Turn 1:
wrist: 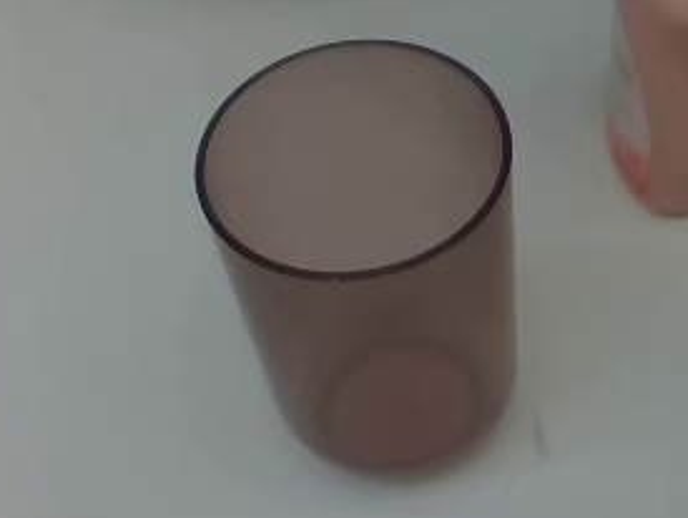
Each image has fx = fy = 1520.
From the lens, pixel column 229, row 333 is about 17 inches away.
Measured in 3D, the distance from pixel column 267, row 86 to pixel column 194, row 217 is 5 inches.
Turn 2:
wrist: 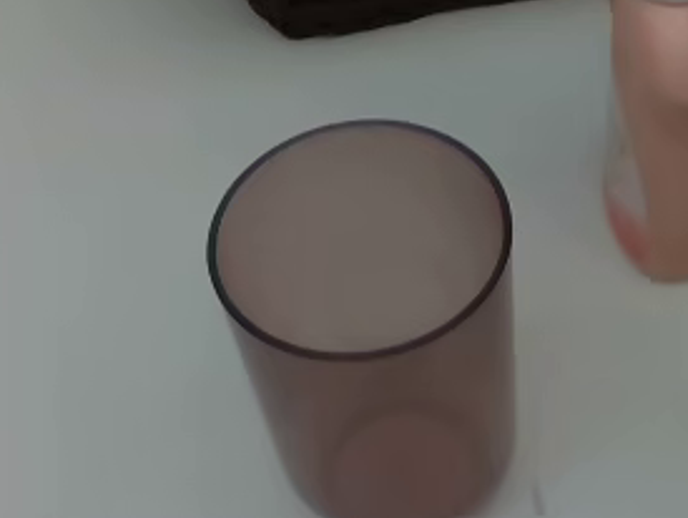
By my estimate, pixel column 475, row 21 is 20 inches from the camera.
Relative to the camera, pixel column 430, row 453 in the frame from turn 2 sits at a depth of 14 inches.
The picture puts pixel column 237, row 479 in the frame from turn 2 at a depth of 16 inches.
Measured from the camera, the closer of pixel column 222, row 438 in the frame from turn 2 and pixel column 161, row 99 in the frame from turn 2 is pixel column 222, row 438 in the frame from turn 2.
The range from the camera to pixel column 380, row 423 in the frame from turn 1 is 15 inches.
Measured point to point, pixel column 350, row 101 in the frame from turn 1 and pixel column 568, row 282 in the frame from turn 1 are 4 inches apart.
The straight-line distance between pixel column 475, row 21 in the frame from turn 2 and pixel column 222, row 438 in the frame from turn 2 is 7 inches.
